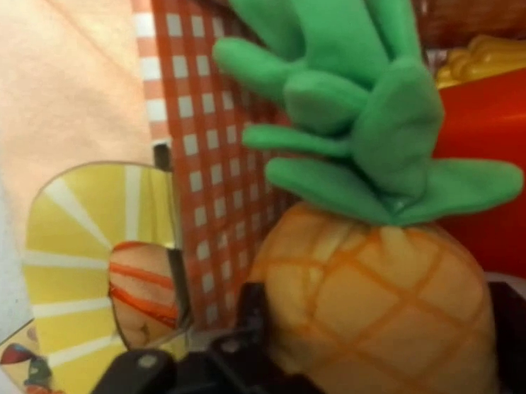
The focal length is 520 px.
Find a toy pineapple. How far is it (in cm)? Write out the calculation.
Pixel: (376, 288)
Endpoints: (282, 218), (522, 179)
Apparent size = √((522 − 282)² + (218 − 179)²) = 243 px
Actual size ≈ 6.9 cm
Distance from the camera = focal length × actual size ÷ apparent size = 520 × 6.9 ÷ 243 = 14.8 cm
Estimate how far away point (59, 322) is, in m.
0.152
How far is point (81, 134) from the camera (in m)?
0.224
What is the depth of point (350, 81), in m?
0.116
